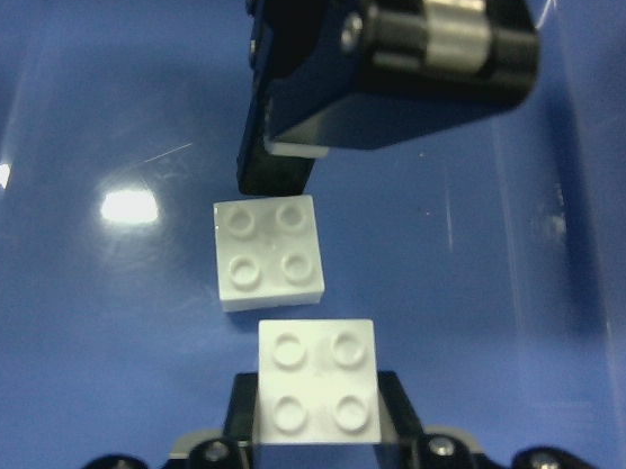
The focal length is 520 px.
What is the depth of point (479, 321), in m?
0.177
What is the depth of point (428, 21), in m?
0.070
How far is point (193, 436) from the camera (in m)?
0.156
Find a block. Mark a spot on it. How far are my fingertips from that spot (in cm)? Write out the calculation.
Where the fingertips would meet: pixel (314, 405), depth ≈ 16.0 cm
Block: pixel (267, 238), depth ≈ 16.3 cm
Ahead = object depth - fingertip depth = 16.3 - 16.0 = 0.3 cm
Right of the fingertips ≈ -1.4 cm
Down from the fingertips ≈ -5.1 cm
Straight-line distance = sqrt(ahead^2 + right^2 + down^2) = sqrt(0.3^2 + (-1.4)^2 + (-5.1)^2) = 5.3 cm
